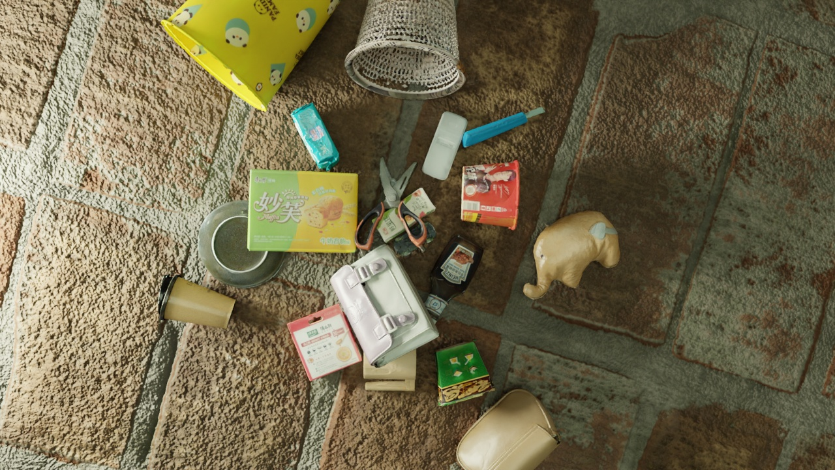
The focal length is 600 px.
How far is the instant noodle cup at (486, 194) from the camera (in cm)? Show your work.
Edges: (513, 160), (513, 230)
Physical span: about 13.7 cm
Span in pixels = 230 - 160 = 70 px
Depth = focal length * physical span / span in pixels = 600 * 13.7 / 70 = 117.4 cm
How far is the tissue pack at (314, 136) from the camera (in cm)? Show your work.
Edges: (299, 107), (331, 169)
Physical span: about 13.7 cm
Span in pixels = sqrt((331 - 299)^2 + (169 - 107)^2) = 70 px
Depth = focal length * physical span / span in pixels = 600 * 13.7 / 70 = 117.4 cm
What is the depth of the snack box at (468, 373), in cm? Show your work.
Edges: (437, 404), (494, 388)
Physical span: about 11.8 cm
Span in pixels = sqrt((494 - 437)^2 + (404 - 388)^2) = 59 px
Depth = focal length * physical span / span in pixels = 600 * 11.8 / 59 = 120.0 cm
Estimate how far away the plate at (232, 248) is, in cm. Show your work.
Edges: (211, 211), (264, 283)
Physical span: about 17.9 cm
Span in pixels = sqrt((264 - 211)^2 + (283 - 211)^2) = 89 px
Depth = focal length * physical span / span in pixels = 600 * 17.9 / 89 = 120.7 cm
